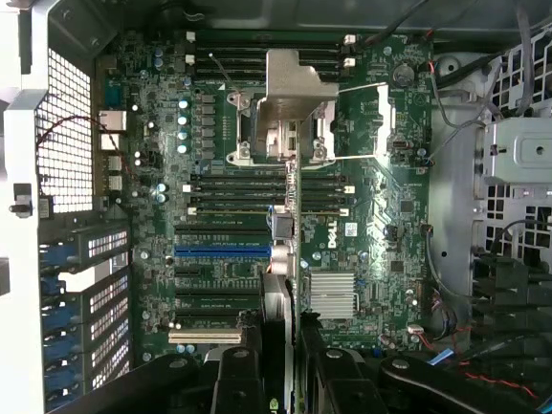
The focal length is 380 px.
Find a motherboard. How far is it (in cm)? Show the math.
Position in the image: (317, 202)
Opposite edges: (110, 198), (426, 193)
Size in the image = sqrt((426 - 110)^2 + (198 - 193)^2) = 316 px
Real size: about 30.0 cm
Distance from the camera = focal length * real size / size in the image = 380 * 30.0 / 316 = 36.1 cm
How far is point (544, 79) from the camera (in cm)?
30.0
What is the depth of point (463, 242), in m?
0.378
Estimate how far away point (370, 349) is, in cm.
36.8
